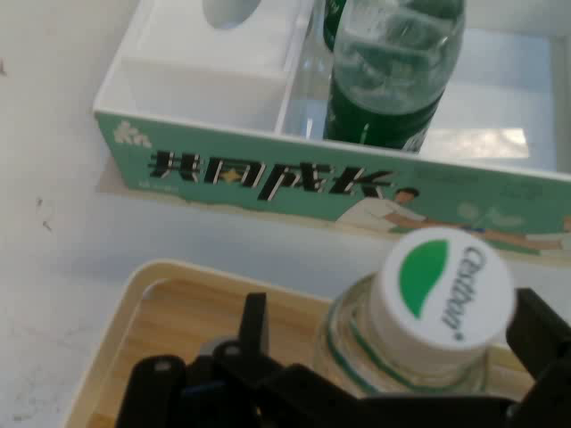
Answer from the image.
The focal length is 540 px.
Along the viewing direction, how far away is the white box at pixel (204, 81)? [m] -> 0.323 m
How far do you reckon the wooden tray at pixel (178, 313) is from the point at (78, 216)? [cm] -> 10.1 cm
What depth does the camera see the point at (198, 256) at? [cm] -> 34.5 cm
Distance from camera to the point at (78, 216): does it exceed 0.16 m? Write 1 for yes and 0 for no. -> 1
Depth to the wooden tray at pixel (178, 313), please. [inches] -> 12.8 in
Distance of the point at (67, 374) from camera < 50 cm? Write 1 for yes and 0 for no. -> 1
